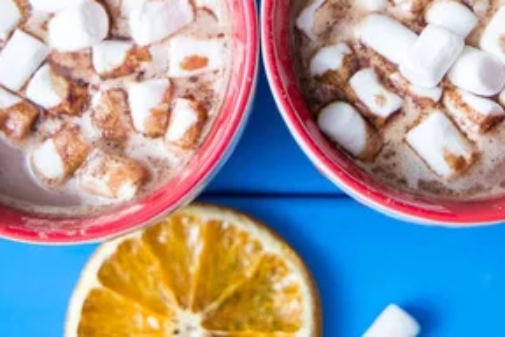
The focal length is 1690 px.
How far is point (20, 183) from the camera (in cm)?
41.8
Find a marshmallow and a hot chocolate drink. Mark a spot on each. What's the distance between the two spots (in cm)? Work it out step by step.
Marshmallow: pixel (440, 146), depth: about 40.8 cm
Hot chocolate drink: pixel (460, 35), depth: about 41.0 cm
Difference across the image: about 2.7 cm
Depth difference = 41.0 - 40.8 = 0.2 cm
Distance = sqrt(difference across the image^2 + depth difference^2) = sqrt(2.7^2 + 0.2^2) = 2.7 cm
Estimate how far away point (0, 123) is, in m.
0.415
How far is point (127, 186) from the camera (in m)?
0.411
